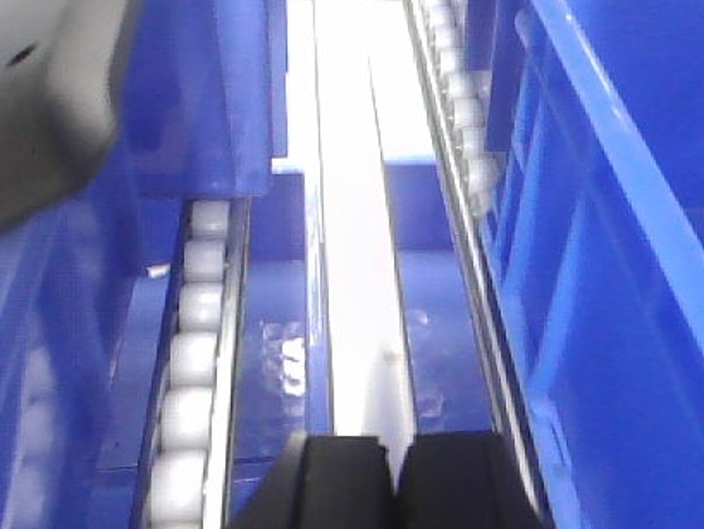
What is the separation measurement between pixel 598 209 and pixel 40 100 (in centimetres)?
19.0

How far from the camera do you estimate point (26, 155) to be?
242 mm

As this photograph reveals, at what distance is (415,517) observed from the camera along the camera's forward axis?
95 millimetres

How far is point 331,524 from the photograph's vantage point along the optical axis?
94mm

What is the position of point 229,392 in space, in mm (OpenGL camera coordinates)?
(-61, -64, -435)

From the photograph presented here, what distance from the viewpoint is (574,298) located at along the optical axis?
0.350 metres

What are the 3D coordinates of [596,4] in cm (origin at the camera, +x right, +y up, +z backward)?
(12.4, 13.2, -42.6)

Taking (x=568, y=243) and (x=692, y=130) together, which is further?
(x=692, y=130)

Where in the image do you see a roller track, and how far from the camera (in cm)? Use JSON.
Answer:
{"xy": [185, 388], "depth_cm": 44.4}

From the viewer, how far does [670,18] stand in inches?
17.14

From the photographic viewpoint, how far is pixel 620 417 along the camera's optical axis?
1.001 feet

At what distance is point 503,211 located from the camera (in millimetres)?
475

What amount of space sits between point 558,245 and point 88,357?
202 millimetres

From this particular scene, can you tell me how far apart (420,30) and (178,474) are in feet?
1.599

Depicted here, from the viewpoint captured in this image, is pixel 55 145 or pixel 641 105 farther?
pixel 641 105

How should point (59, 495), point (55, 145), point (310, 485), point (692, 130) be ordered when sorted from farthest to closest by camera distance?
1. point (692, 130)
2. point (59, 495)
3. point (55, 145)
4. point (310, 485)

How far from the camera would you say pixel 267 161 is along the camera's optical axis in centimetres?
50.9

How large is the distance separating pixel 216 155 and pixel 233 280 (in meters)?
0.072
